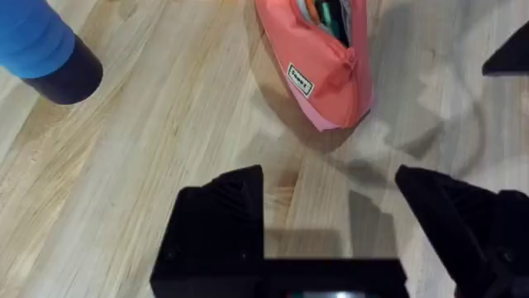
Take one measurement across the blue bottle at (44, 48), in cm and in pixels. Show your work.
Real span ≈ 7.0 cm
Endpoints: (15, 75), (68, 26)
Span in the image = sqrt((68 - 15)^2 + (75 - 26)^2) = 72 px
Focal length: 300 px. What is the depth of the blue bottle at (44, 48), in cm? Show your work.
Distance from the camera = focal length * real span / span in the image = 300 * 7.0 / 72 = 29.2 cm
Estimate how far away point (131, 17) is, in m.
0.392
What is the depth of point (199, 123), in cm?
34.4
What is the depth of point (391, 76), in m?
0.361
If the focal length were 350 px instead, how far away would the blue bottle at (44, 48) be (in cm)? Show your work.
Distance from the camera = focal length * real span / span in the image = 350 * 7.0 / 72 = 34.0 cm
